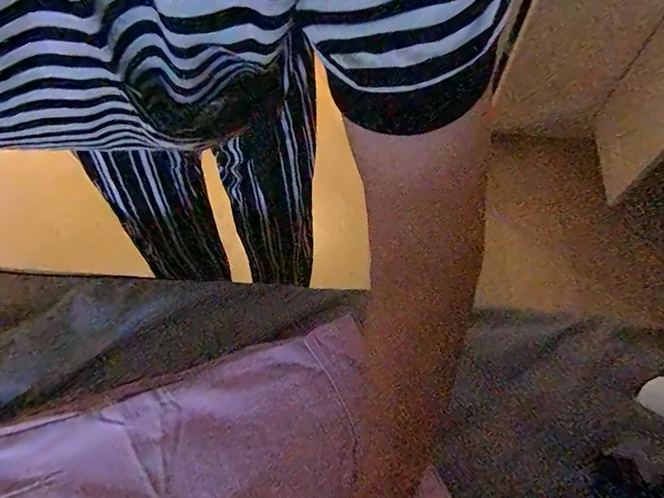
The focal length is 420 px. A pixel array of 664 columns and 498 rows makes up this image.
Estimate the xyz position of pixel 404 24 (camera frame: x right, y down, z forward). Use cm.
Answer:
(2.5, -7.5, 13.8)

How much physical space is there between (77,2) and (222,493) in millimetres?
398

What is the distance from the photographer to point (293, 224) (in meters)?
0.647

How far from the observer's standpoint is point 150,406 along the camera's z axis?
0.412 m

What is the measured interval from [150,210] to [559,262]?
57.9cm

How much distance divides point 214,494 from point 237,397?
87mm

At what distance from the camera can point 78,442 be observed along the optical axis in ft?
1.332

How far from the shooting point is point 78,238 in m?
1.642

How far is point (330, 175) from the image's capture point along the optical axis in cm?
98.7

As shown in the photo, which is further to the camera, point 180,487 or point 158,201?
point 158,201

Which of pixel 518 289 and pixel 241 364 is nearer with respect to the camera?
pixel 241 364

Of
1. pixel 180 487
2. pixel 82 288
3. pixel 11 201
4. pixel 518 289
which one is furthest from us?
pixel 11 201

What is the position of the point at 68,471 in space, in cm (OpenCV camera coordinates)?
(-24.6, 20.8, 39.9)

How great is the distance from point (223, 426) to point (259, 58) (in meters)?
0.358

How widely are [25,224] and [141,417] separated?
148.5 centimetres

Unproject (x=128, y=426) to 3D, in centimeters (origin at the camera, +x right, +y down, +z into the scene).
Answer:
(-19.5, 17.0, 40.7)

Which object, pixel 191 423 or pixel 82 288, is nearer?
pixel 191 423

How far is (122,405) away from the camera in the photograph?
0.410 metres

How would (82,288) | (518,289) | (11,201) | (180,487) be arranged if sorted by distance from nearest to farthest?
(180,487), (82,288), (518,289), (11,201)

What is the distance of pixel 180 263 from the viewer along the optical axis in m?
0.714

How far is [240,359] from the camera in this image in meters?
0.440

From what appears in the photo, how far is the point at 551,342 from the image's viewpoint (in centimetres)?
52.4

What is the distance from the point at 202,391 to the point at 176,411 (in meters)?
0.029
